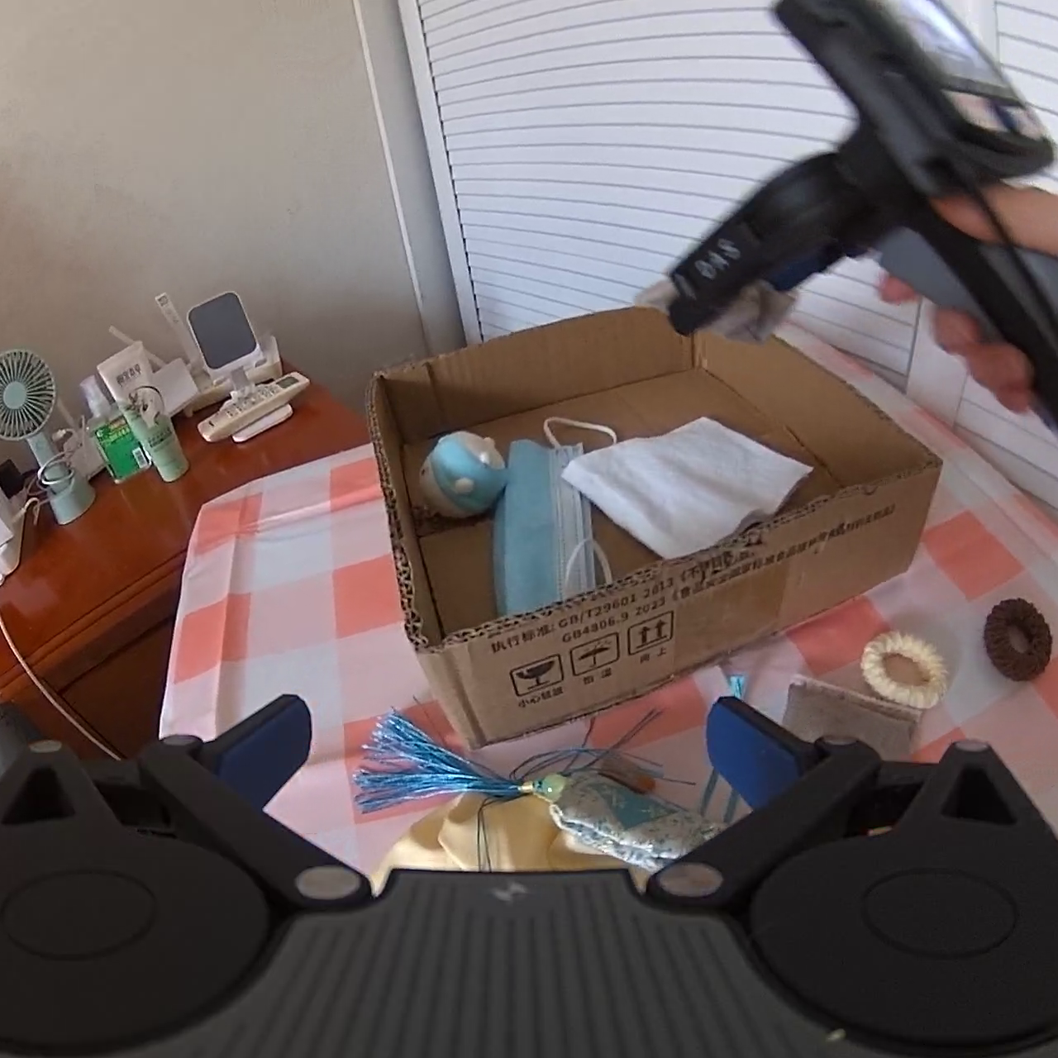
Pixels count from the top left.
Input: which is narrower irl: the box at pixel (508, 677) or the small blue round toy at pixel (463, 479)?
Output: small blue round toy
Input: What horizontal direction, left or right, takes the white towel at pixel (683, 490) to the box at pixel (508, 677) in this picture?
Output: left
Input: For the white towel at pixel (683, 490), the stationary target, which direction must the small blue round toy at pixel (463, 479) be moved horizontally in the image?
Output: right
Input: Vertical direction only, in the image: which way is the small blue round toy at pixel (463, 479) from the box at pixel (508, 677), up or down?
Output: up
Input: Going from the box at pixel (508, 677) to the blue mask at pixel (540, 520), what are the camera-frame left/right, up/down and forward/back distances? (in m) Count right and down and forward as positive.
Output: (+0.017, -0.065, +0.088)
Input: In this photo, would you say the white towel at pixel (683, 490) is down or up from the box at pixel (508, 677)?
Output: up
